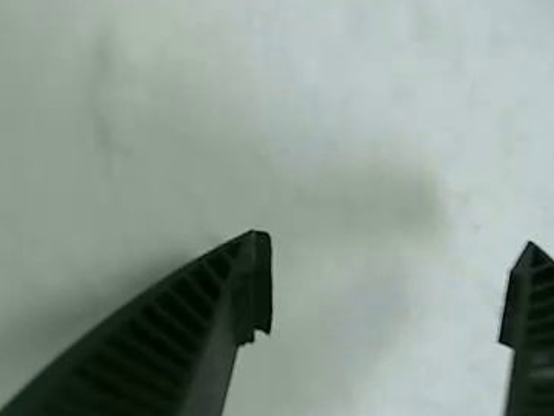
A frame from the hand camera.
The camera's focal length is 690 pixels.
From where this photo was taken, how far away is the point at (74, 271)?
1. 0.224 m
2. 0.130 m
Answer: 2
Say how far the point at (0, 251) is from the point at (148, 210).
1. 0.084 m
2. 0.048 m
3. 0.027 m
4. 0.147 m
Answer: 3
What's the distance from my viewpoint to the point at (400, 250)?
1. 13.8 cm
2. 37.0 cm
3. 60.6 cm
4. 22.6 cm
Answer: 1
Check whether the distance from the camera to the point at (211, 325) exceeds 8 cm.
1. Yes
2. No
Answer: 1
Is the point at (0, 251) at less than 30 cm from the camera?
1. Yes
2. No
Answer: 1
